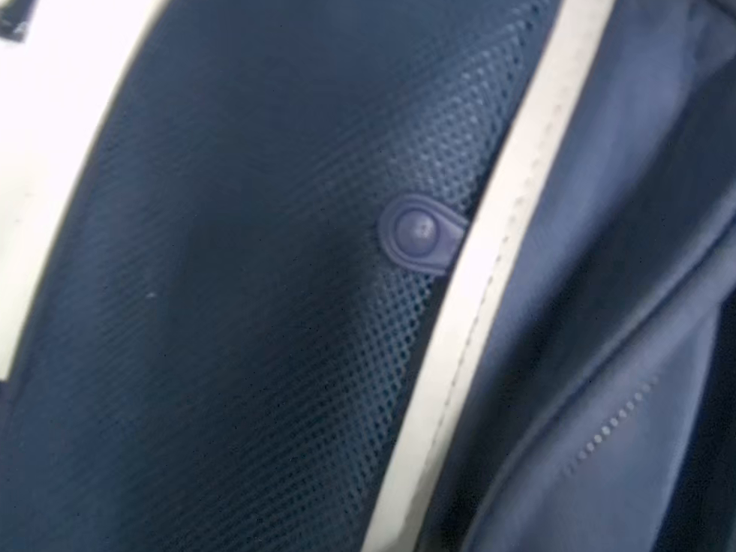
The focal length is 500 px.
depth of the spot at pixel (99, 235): 0.13m.
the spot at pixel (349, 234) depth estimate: 0.10m.
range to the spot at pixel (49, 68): 0.15m.
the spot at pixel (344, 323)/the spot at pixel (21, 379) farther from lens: The spot at pixel (21, 379).
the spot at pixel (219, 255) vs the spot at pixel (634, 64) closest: The spot at pixel (634, 64).
